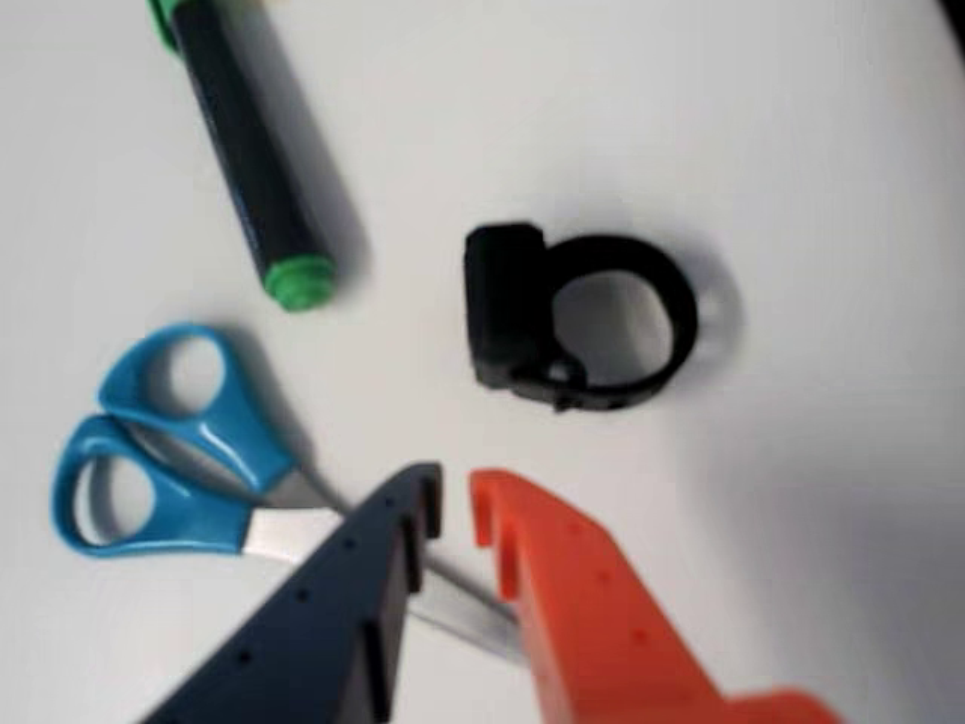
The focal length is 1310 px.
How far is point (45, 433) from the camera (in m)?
0.304
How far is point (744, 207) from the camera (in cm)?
29.0
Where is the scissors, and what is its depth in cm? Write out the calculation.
Location: (196, 519)
Opposite edges: (77, 551), (266, 419)
Size in pixels = √((266 − 77)² + (551 − 419)²) = 231 px
Actual size ≈ 5.0 cm
Distance from the camera = focal length × actual size / size in pixels = 1310 × 5.0 / 231 = 28.4 cm
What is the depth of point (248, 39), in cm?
32.4
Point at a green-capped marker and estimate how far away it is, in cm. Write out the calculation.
Location: (296, 270)
Opposite edges: (218, 159), (270, 136)
Size in pixels = √((270 − 218)² + (159 − 136)²) = 57 px
Actual size ≈ 1.3 cm
Distance from the camera = focal length × actual size / size in pixels = 1310 × 1.3 / 57 = 29.9 cm
